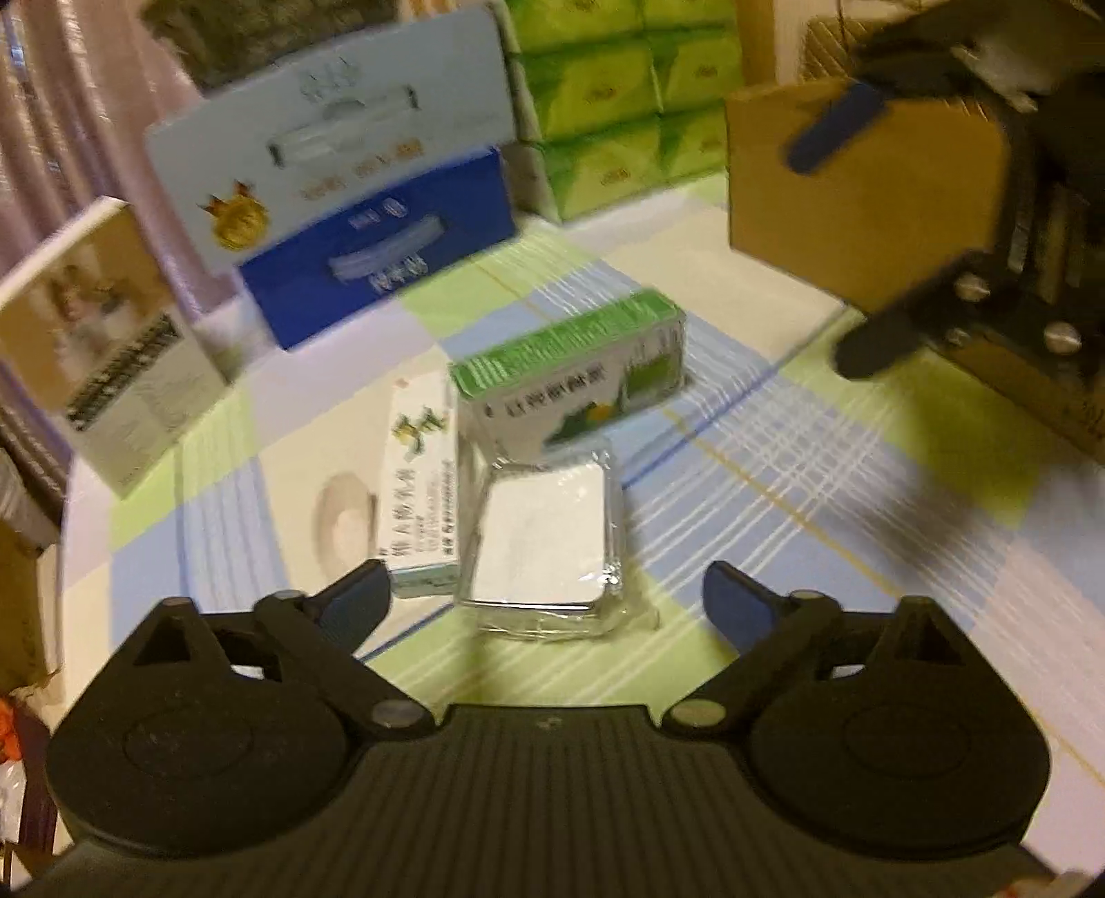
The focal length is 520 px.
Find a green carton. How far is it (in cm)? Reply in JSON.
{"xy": [574, 374], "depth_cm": 23.9}
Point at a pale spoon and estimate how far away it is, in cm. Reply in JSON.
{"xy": [339, 512], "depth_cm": 24.4}
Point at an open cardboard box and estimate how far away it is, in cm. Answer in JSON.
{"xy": [864, 194], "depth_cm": 25.2}
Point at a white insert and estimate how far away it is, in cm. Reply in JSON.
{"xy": [546, 546], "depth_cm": 19.6}
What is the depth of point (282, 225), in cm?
31.7
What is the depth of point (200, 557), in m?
0.255
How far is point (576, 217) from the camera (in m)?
0.444
